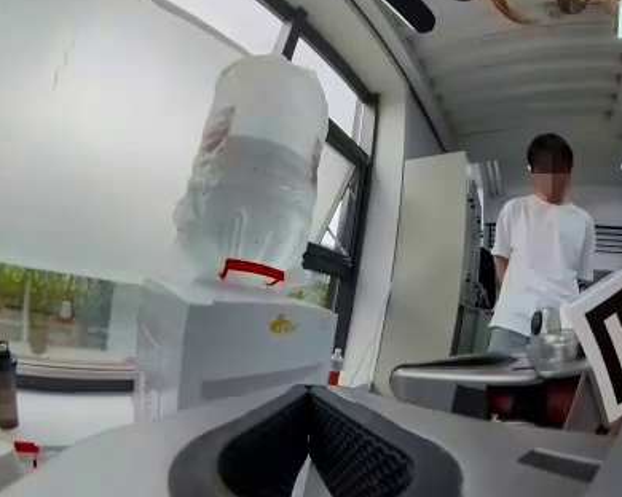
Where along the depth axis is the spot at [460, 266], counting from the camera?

45.9 inches

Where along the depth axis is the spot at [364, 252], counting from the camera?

63.3 inches

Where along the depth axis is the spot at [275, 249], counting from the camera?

16.0 inches

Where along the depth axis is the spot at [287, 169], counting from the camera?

15.9 inches

